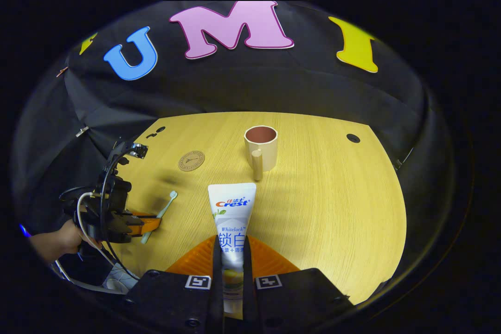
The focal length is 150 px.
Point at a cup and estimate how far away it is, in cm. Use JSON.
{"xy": [261, 135], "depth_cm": 36.7}
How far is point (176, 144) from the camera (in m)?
0.55
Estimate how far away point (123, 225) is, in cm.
18.4
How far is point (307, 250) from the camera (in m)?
0.22
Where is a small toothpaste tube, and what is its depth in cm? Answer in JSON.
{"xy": [230, 196], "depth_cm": 14.6}
